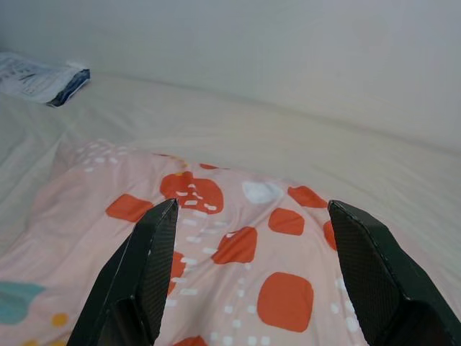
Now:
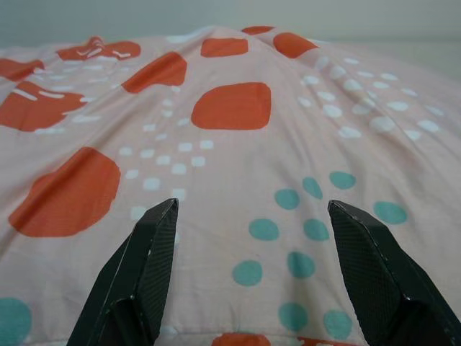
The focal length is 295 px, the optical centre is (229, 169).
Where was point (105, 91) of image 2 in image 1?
[196, 260]
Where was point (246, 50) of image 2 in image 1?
[303, 235]
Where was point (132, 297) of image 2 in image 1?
on the gripper
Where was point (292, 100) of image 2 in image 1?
[328, 313]
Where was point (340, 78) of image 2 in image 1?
hidden
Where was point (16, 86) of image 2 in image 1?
hidden
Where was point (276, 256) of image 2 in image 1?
out of view
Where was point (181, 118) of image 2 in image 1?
[249, 312]
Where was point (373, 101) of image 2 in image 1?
hidden
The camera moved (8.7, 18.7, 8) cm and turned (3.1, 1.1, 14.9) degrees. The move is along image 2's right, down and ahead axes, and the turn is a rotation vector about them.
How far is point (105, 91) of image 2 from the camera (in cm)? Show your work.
Same point in image 1: (196, 260)
Lens distortion: small
With the camera's turn undone = (196, 260) rotated by (-3.1, -1.1, -14.9) degrees = (217, 284)
Disparity in y = 284 - 91 = 193 px
Pixels from centre = 284 - 169 = 115 px
Depth = (focal length * move down - pixels from centre * move ahead) / disparity = (295 * 18.7 - 115 * 8) / 193 = (5516.5 - 920) / 193 = 4596.5 / 193 = 23.8 cm
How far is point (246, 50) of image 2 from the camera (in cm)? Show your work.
Same point in image 1: (303, 235)
Lens distortion: small
With the camera's turn undone = (303, 235) rotated by (-3.1, -1.1, -14.9) degrees = (315, 231)
Disparity in y = 231 - 50 = 181 px
Pixels from centre = 231 - 169 = 62 px
Depth = (focal length * move down - pixels from centre * move ahead) / disparity = (295 * 18.7 - 62 * 8) / 181 = (5516.5 - 496) / 181 = 5020.5 / 181 = 27.7 cm
